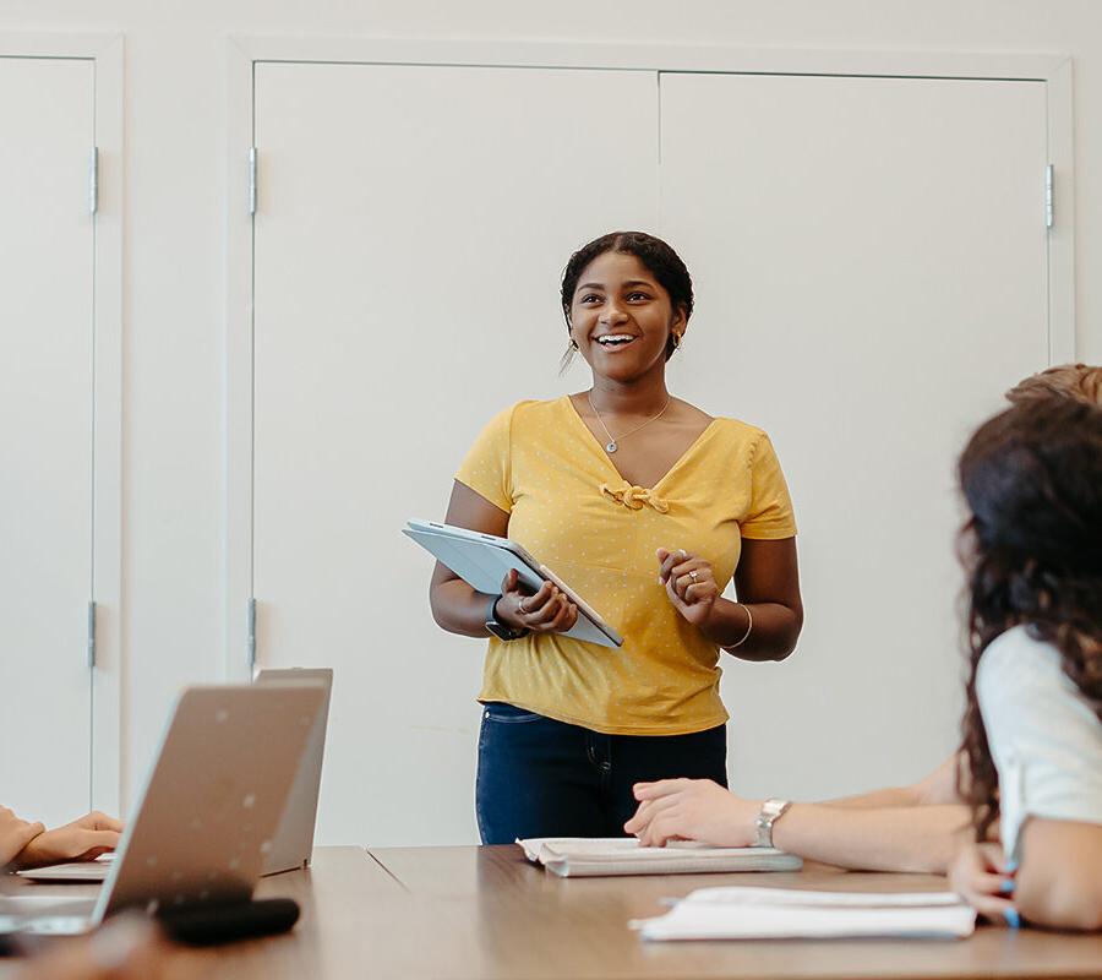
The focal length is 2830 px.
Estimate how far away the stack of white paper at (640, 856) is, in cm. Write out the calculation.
Edge pixels: (525, 858), (799, 858)
Actual span ≈ 34.8 cm
Apparent span = 799 − 525 = 274 px
Depth = focal length × actual span ÷ apparent span = 2830 × 34.8 ÷ 274 = 359.4 cm
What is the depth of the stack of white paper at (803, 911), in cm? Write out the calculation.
Edge pixels: (634, 922), (975, 917)
Actual span ≈ 33.7 cm
Apparent span = √((975 − 634)² + (922 − 917)²) = 341 px
Depth = focal length × actual span ÷ apparent span = 2830 × 33.7 ÷ 341 = 279.7 cm
